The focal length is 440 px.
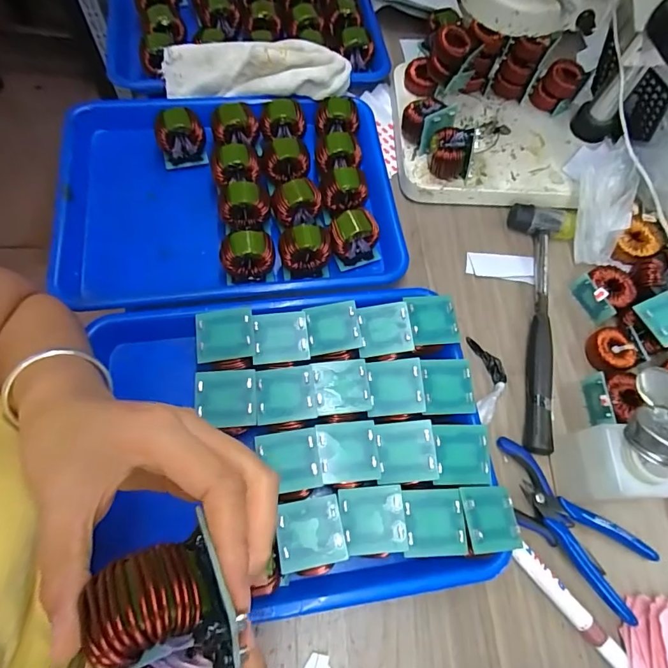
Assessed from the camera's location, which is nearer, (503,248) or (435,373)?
(435,373)

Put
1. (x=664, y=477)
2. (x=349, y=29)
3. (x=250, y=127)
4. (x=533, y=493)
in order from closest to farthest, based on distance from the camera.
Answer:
1. (x=664, y=477)
2. (x=533, y=493)
3. (x=250, y=127)
4. (x=349, y=29)

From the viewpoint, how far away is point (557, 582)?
0.35 m

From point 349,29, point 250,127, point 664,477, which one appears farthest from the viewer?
point 349,29

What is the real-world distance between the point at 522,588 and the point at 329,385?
223 millimetres

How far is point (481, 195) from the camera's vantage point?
0.49m

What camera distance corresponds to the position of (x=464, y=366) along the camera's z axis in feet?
1.22

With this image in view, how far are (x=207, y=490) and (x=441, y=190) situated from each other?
0.42m

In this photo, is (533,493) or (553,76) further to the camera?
(553,76)

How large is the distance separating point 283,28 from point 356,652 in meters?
0.67

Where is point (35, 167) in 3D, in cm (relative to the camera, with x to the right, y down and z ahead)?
(-123.2, -68.5, 182.8)

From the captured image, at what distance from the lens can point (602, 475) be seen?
333mm

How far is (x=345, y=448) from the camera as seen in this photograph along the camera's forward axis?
1.118ft

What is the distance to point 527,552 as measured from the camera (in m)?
0.35

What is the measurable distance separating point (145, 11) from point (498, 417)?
1.994 ft

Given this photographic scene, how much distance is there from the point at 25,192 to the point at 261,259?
2021 millimetres

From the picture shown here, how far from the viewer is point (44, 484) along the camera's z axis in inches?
6.77

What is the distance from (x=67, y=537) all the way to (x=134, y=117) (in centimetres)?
47.7

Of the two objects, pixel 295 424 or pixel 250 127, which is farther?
pixel 250 127

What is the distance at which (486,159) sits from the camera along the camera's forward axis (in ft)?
1.65

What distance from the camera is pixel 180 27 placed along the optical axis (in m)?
0.53

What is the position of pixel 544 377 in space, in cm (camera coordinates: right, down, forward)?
(19.5, 4.0, 41.1)

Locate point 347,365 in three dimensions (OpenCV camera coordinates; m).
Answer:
(0.011, 0.026, 0.369)
